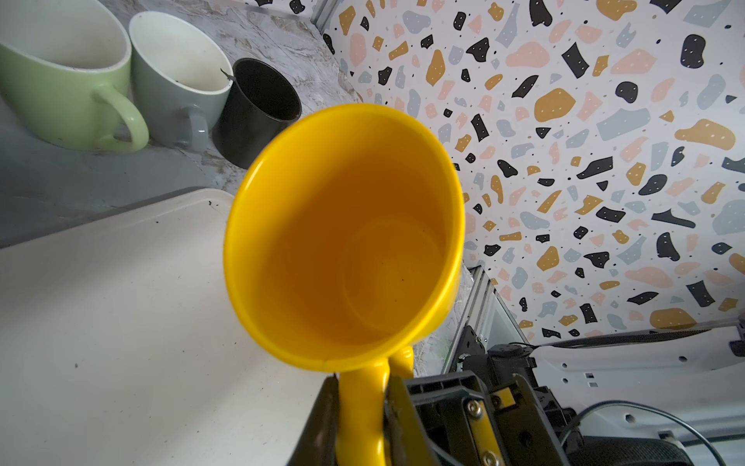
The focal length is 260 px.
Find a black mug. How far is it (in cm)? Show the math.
Position in the image: (267, 96)
Endpoints: (214, 142), (282, 75)
Apparent size = sqrt((282 - 214)^2 + (142 - 75)^2) = 95 px
Actual size ≈ 11.8 cm
Depth = focal length * actual size / apparent size = 260 * 11.8 / 95 = 32.3 cm
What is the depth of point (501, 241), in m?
0.688
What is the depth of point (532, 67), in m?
0.520
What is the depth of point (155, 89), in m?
0.230
